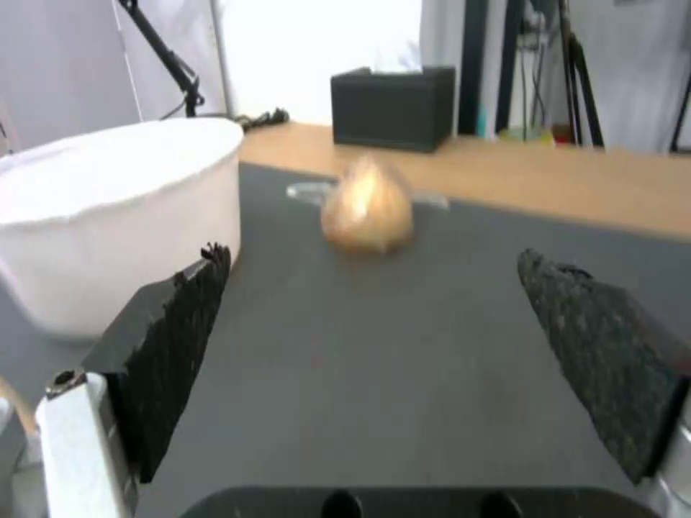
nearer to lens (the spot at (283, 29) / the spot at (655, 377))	the spot at (655, 377)
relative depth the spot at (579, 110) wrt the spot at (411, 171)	162.1 cm
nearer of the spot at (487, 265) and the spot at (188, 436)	the spot at (188, 436)
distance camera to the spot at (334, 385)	23.5 cm
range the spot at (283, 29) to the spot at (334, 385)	74.6 cm
